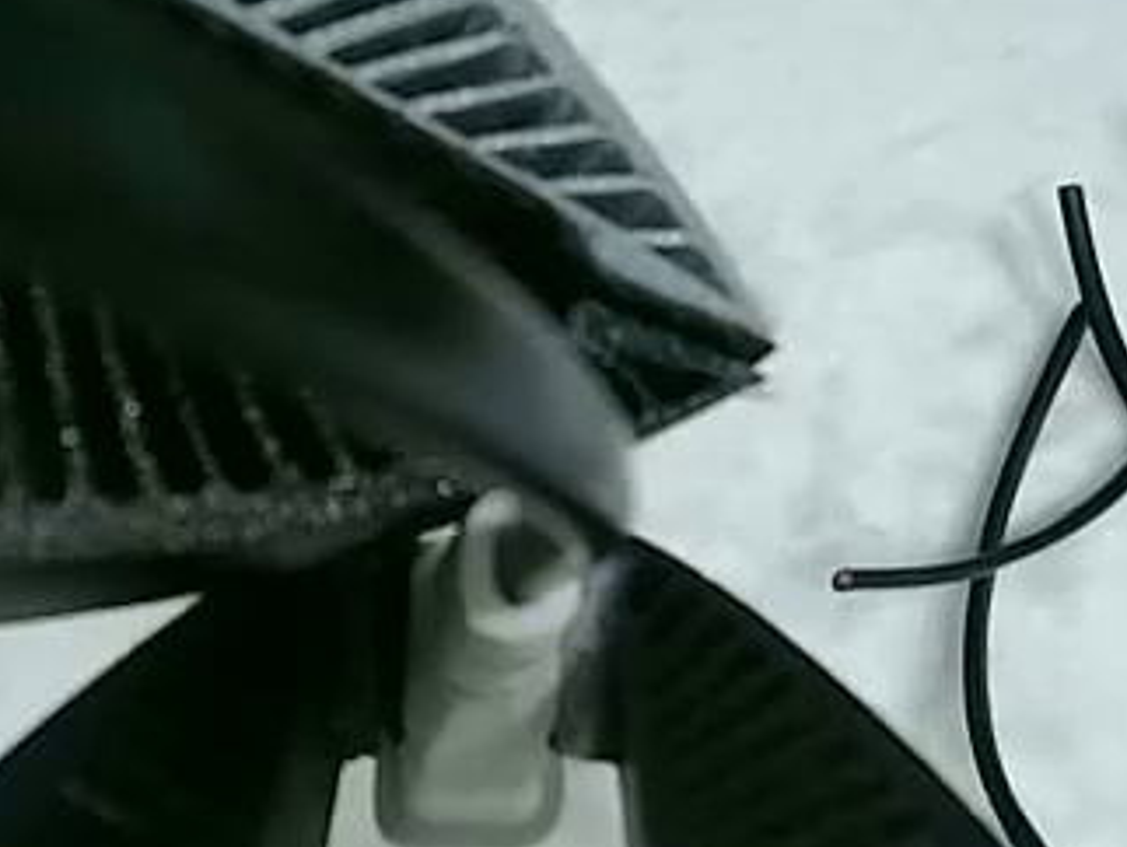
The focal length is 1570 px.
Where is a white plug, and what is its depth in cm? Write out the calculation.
Pixel: (467, 733)
Endpoints: (406, 663), (562, 682)
Size in pixels = √((562 − 406)² + (682 − 663)²) = 157 px
Actual size ≈ 1.2 cm
Depth = focal length × actual size ÷ size in pixels = 1570 × 1.2 ÷ 157 = 12.0 cm
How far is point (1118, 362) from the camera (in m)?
0.31
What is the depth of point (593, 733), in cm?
12.4
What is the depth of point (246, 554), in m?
0.10
